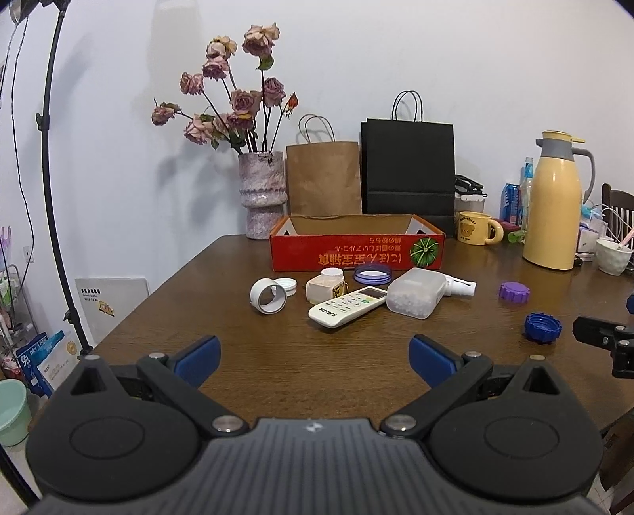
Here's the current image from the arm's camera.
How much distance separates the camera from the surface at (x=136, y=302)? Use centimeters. 100.2
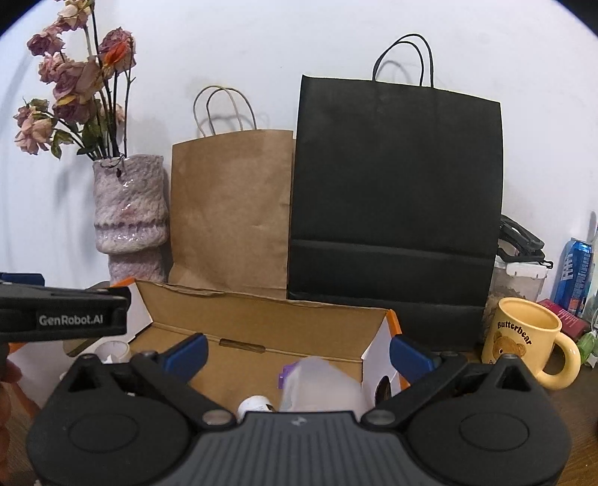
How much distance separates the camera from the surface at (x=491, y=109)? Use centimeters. 24.7
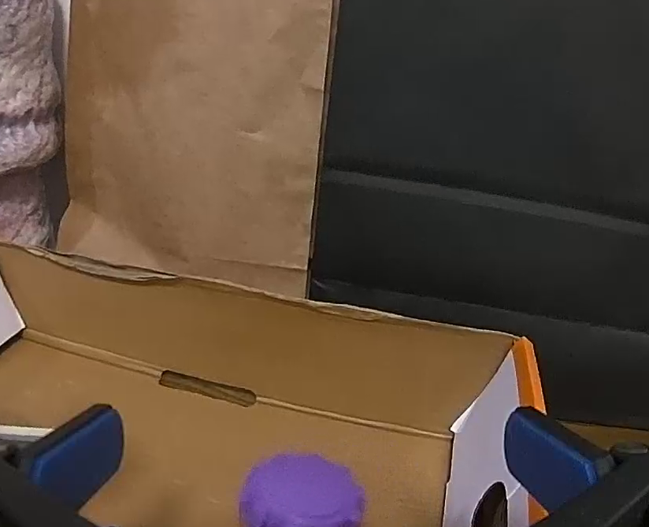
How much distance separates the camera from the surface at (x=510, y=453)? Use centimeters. 12.9
